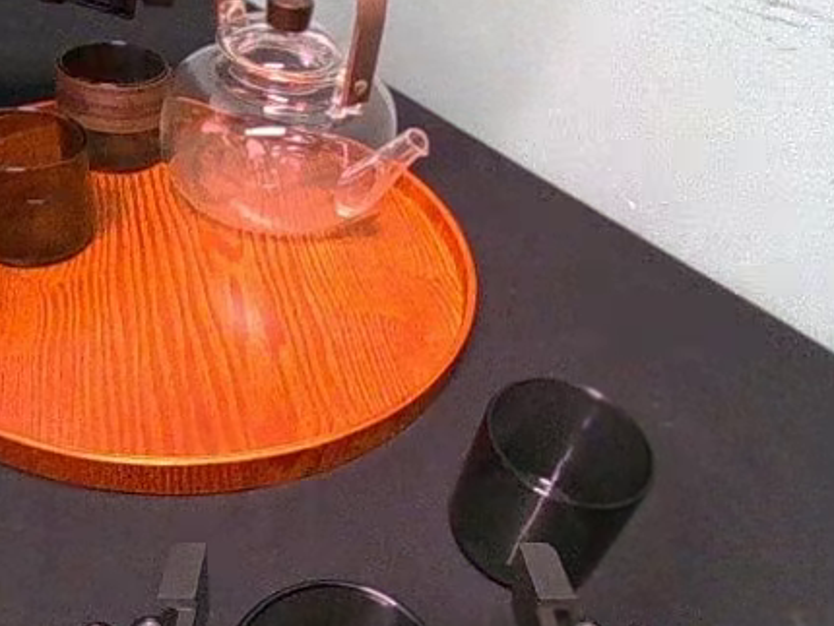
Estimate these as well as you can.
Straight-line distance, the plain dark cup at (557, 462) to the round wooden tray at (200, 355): seven inches.
